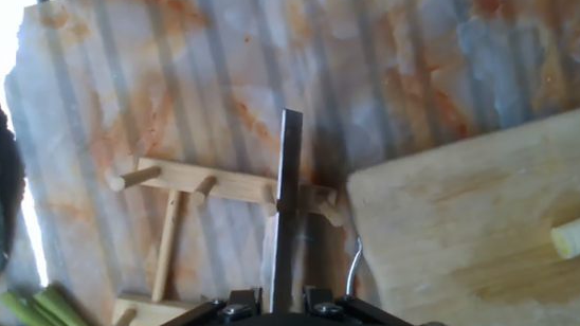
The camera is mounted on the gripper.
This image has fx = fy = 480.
1. Compute the depth of the spot at (x=193, y=137) in camera coordinates. [inches] Digits only.
14.9
2. Give me the range from the camera to the spot at (x=468, y=95). [inches] Digits only.
15.5
3. am i right that the spot at (x=522, y=143) is further from camera than the spot at (x=286, y=128)
(Y/N)
Y.
4. How far do you reckon the spot at (x=522, y=143) is from the spot at (x=286, y=128)? [inches] Digits only.
8.1
5. Distance of the spot at (x=341, y=76) from the lens? [inches] Digits only.
15.2
6. How far does the spot at (x=46, y=238) lie from the point of view of this shot? [inches] Digits only.
14.8
